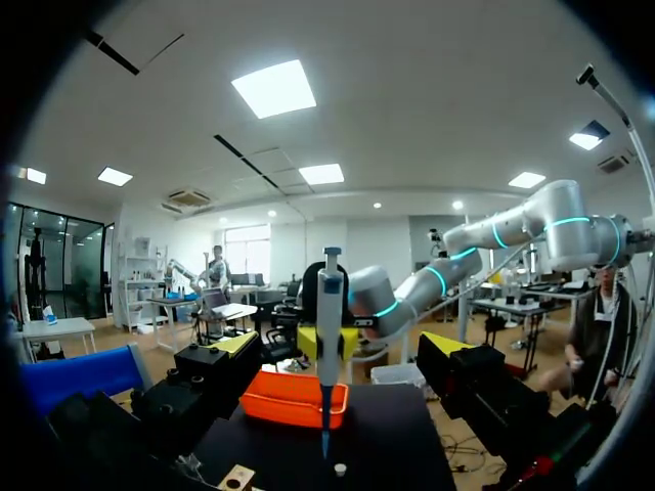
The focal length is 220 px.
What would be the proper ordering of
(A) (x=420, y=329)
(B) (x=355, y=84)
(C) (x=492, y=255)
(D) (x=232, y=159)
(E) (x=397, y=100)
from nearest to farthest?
(B) (x=355, y=84)
(E) (x=397, y=100)
(D) (x=232, y=159)
(A) (x=420, y=329)
(C) (x=492, y=255)

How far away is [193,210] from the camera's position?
13.482ft

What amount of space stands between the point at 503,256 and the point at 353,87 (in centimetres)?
573.2

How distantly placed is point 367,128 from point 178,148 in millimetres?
2259

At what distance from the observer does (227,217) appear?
464.0 centimetres

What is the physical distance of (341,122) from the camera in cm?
194.3

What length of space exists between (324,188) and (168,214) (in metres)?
3.884

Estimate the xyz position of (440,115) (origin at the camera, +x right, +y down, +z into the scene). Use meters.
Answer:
(1.050, -1.444, 1.697)

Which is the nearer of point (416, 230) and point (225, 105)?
point (225, 105)

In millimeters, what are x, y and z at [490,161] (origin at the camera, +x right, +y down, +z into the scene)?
(2262, -1408, 2406)

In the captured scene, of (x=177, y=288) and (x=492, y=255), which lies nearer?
(x=177, y=288)

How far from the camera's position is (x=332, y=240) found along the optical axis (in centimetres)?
540.3

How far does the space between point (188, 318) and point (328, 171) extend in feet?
14.302

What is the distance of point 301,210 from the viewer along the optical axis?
15.388 feet

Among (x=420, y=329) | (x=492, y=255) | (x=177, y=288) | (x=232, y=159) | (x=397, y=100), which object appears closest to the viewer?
(x=397, y=100)

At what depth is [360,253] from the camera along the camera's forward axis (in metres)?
5.302

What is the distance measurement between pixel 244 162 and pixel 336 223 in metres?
3.173

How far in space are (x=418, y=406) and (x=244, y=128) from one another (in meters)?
2.539

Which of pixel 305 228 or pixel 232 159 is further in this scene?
pixel 305 228

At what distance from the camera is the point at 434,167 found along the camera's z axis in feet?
9.423

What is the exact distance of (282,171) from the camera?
116.72 inches

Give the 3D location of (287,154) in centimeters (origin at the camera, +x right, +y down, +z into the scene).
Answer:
(-65.4, -130.3, 253.4)

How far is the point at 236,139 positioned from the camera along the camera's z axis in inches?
78.99
